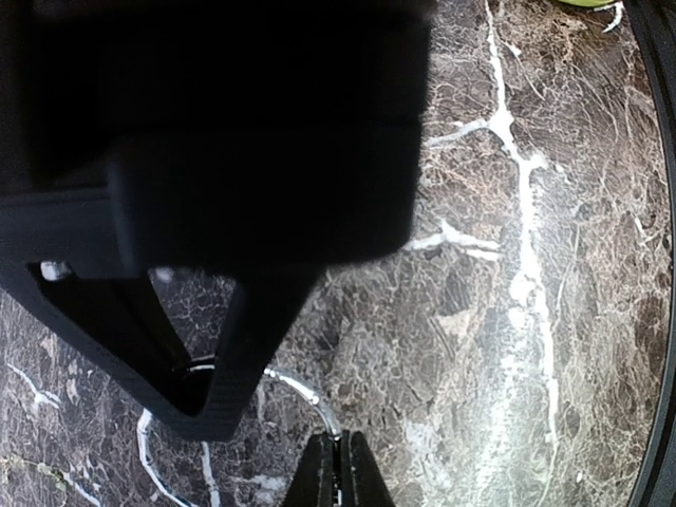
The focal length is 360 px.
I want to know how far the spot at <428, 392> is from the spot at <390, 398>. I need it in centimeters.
1.7 cm
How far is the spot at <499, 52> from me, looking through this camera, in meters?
Estimated at 0.172 m.
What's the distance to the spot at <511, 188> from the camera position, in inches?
Looks like 6.2 in.
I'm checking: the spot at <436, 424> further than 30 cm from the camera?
no
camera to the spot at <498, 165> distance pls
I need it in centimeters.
Its depth is about 16.1 cm.
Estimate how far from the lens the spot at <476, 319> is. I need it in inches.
It's 5.9 in away.
